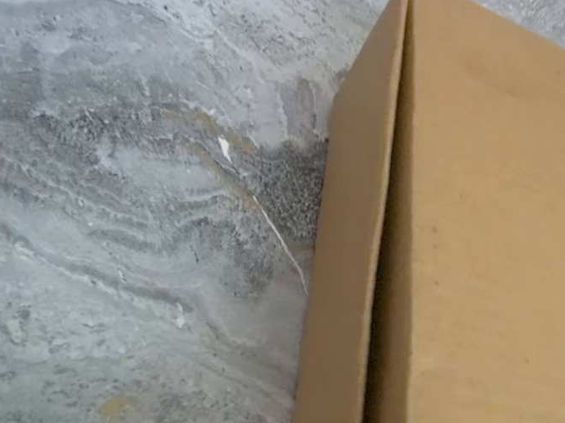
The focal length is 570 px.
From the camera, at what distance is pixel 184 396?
0.157 meters

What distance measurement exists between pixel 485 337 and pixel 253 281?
78 millimetres

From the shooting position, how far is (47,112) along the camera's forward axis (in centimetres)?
17.9

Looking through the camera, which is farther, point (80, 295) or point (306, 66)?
point (306, 66)

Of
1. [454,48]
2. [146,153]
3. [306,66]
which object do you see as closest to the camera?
[454,48]

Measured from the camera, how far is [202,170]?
0.608 ft

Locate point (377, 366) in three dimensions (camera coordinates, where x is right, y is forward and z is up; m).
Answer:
(0.020, 0.117, -0.031)

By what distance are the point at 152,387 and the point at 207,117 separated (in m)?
0.081

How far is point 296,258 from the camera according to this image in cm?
18.3

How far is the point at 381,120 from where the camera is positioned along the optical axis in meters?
0.149

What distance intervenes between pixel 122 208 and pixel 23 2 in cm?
6.3

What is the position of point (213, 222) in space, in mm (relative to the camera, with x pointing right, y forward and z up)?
(-20, 180, -4)

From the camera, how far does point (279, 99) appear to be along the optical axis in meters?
0.203

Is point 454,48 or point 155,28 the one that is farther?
point 155,28

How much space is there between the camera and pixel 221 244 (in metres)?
0.178

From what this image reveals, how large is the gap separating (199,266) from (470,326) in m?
0.085

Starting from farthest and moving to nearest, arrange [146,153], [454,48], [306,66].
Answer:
1. [306,66]
2. [146,153]
3. [454,48]

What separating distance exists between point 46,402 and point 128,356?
0.86 inches

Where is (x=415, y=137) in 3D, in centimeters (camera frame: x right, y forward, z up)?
(3.2, 13.9, 1.6)

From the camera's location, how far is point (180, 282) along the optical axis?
17.0cm

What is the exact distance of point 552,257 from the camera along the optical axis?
13.6cm

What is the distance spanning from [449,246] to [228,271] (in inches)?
2.86
